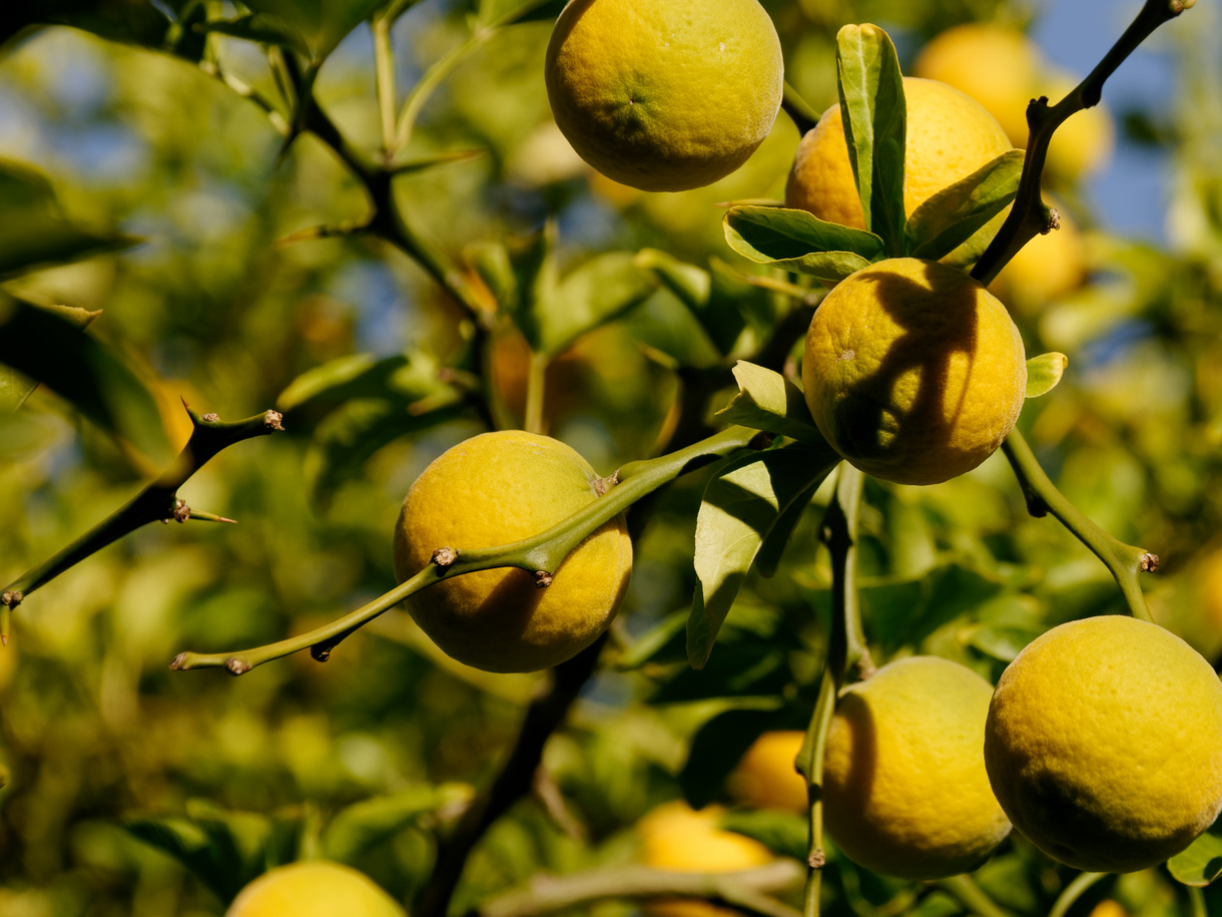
| sensor-to-thin twig located at (487, 558) distance | 27.4 cm |
| longest side of the green leaf located at (874, 128) | 4.1 cm |
| physical length of the thin twig located at (487, 558) | 10.4 cm |
